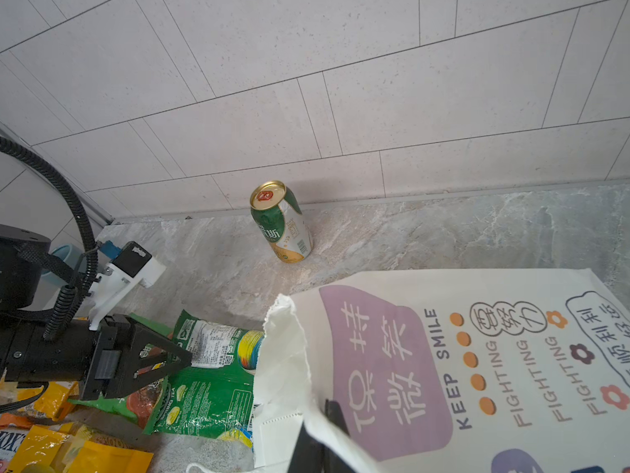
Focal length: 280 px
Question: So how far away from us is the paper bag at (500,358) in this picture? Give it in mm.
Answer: 155 millimetres

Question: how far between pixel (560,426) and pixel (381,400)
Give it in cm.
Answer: 9.9 centimetres

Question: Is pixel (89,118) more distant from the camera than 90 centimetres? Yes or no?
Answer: no

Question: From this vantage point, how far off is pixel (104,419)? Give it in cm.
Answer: 39.2 centimetres

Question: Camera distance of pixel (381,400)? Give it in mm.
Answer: 117 millimetres

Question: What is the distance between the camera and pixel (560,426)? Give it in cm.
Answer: 13.1 centimetres

